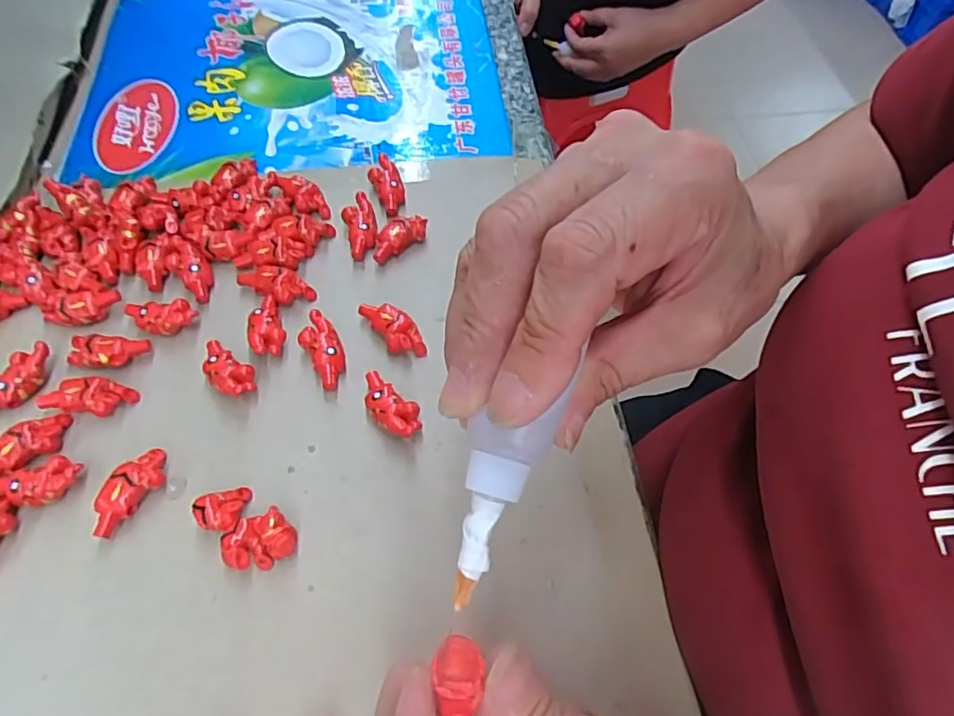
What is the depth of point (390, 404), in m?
0.282
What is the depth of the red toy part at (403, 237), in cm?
34.8
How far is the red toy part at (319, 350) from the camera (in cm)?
30.5
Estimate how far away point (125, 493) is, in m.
0.260
